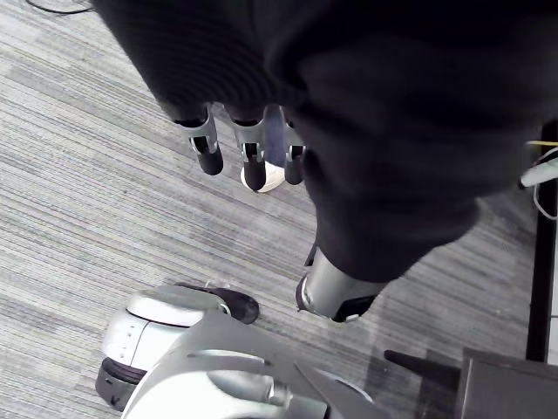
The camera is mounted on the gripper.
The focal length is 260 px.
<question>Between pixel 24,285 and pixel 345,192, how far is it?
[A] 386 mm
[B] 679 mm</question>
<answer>[B] 679 mm</answer>
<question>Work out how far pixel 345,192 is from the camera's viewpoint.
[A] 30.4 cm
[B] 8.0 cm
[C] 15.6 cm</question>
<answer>[B] 8.0 cm</answer>
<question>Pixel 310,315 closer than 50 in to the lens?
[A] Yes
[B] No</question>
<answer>[A] Yes</answer>
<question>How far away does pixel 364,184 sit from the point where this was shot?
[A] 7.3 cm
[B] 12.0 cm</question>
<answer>[A] 7.3 cm</answer>
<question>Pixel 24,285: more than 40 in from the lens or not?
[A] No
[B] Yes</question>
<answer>[A] No</answer>
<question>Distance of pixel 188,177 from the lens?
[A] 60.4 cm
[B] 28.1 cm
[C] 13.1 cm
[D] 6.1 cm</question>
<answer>[A] 60.4 cm</answer>
